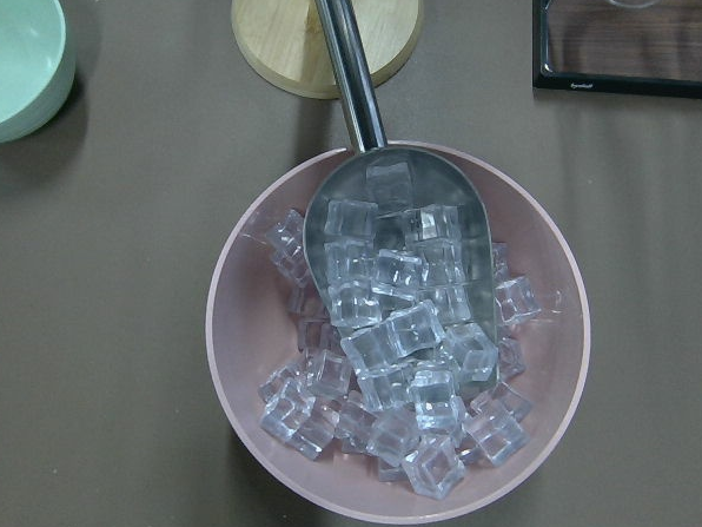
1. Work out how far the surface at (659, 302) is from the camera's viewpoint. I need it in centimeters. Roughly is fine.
38 cm.
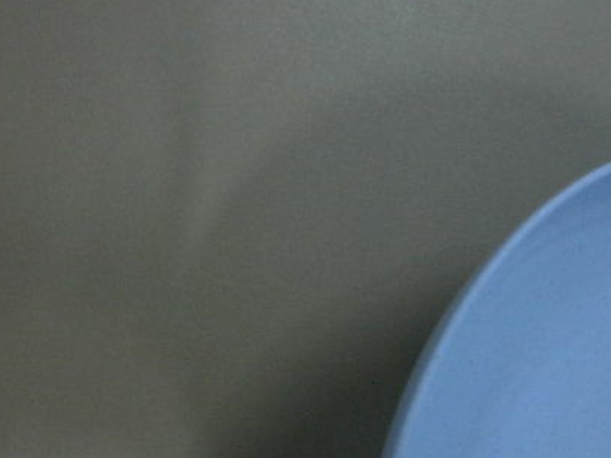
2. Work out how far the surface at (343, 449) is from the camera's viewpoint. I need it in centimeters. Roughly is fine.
21 cm.
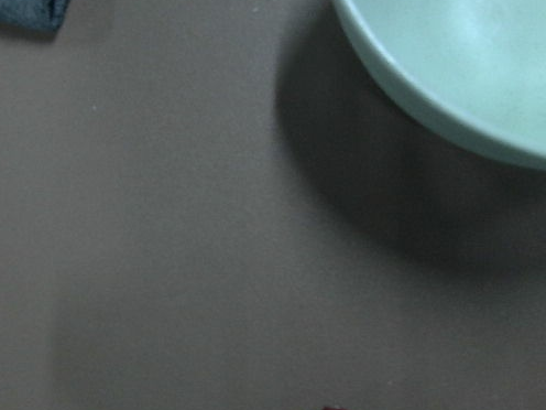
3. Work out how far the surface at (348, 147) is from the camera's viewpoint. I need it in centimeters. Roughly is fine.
17 cm.
